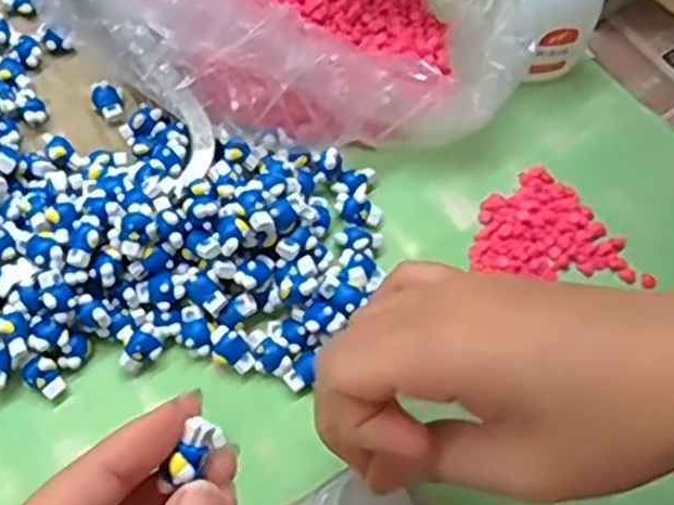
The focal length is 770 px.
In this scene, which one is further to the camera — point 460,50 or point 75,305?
point 460,50

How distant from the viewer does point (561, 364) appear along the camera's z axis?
21.8cm

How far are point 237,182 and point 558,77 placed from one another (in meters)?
0.191

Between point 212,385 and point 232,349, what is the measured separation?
0.059ft

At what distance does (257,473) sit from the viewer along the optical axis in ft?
1.030

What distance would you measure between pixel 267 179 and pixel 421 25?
0.135 metres

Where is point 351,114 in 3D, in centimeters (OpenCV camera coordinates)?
(0.5, -6.5, 36.6)

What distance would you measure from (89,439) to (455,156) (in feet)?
0.715

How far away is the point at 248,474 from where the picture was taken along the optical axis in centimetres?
31.2

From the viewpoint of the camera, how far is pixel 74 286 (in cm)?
31.2

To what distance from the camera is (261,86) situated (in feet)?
1.157

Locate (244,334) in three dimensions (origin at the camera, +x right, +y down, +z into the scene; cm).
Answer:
(-4.2, 3.6, 33.2)

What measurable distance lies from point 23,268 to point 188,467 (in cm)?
16.2

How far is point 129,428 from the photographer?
7.50 inches

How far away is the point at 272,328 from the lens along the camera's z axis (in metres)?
0.337

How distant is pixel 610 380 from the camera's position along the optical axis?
0.714ft

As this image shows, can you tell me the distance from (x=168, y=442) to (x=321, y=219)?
182 mm

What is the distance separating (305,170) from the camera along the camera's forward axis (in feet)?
1.222

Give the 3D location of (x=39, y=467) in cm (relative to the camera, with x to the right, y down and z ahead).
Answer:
(-12.2, 8.9, 29.9)
